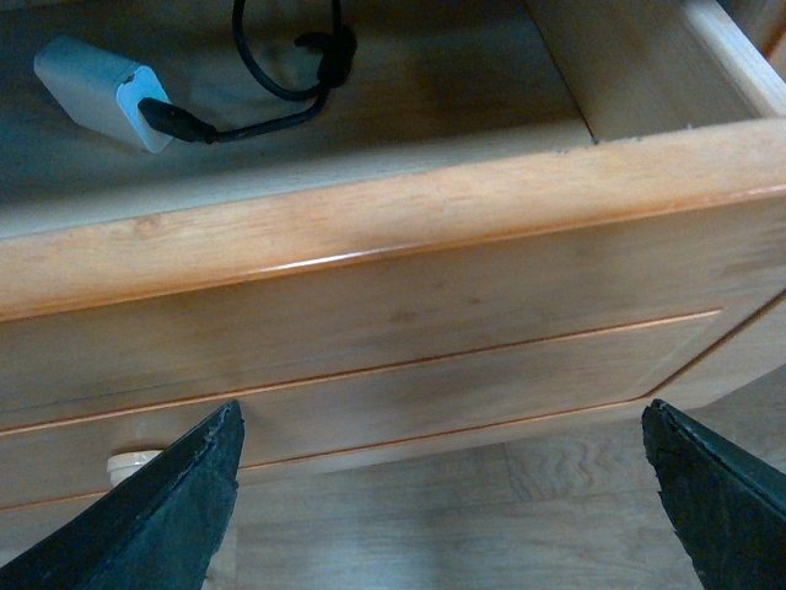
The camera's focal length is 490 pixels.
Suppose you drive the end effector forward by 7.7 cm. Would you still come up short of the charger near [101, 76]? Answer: Yes
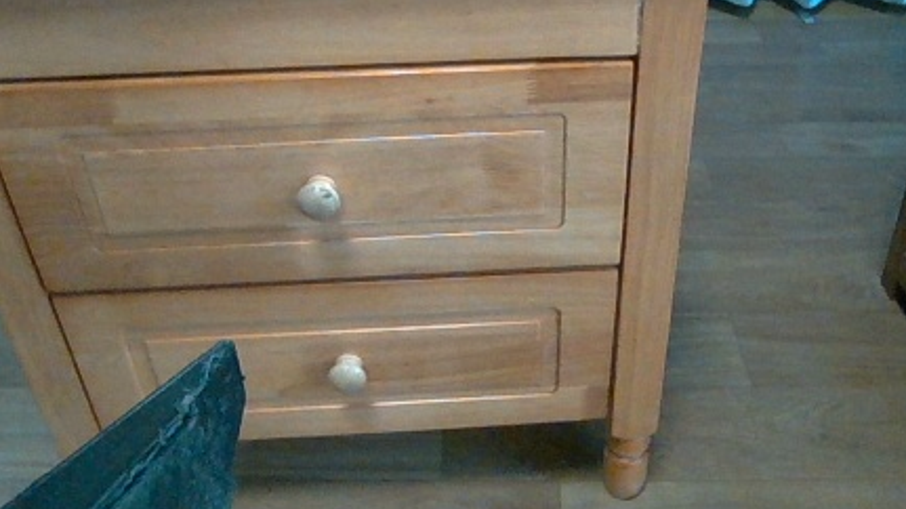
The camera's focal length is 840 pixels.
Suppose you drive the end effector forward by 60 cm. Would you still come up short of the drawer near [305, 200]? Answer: No
